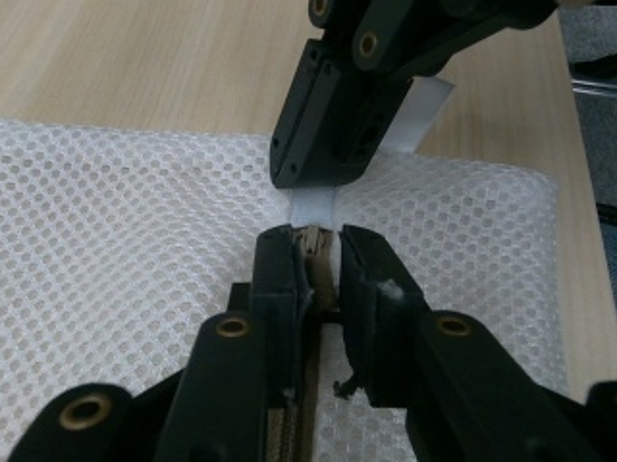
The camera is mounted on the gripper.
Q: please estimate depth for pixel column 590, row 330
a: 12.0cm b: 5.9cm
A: a
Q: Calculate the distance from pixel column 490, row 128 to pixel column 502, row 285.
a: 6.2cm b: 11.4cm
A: a
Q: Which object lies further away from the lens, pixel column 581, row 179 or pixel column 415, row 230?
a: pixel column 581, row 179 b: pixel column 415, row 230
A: a
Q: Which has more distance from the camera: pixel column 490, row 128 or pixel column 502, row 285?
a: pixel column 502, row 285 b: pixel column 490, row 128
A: b
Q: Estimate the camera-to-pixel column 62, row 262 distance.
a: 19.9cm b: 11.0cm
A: b
